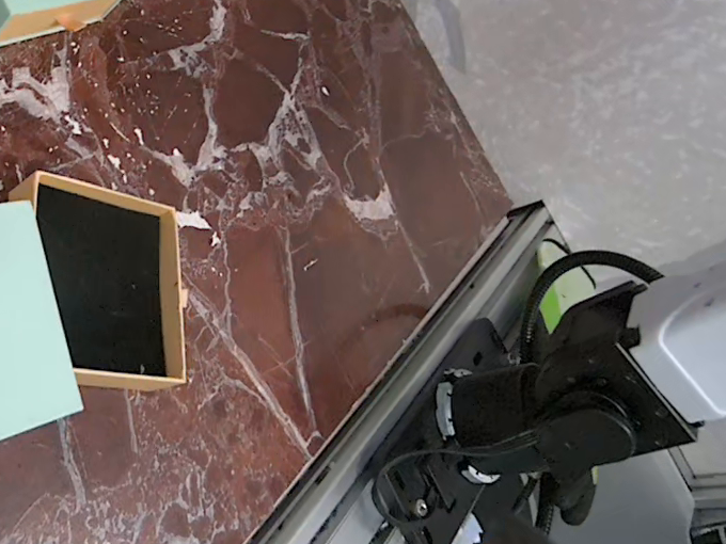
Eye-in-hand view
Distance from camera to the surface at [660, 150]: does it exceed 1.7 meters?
No
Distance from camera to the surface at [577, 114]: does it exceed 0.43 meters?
Yes
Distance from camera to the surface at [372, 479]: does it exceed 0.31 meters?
Yes
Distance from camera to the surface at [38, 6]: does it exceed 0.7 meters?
No
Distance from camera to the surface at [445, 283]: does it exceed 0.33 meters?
Yes
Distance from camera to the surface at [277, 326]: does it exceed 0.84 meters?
No
